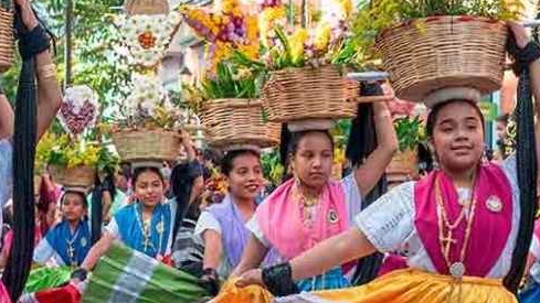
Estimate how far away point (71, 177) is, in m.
19.234
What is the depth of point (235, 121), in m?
11.641
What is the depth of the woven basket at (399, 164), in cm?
1485.9
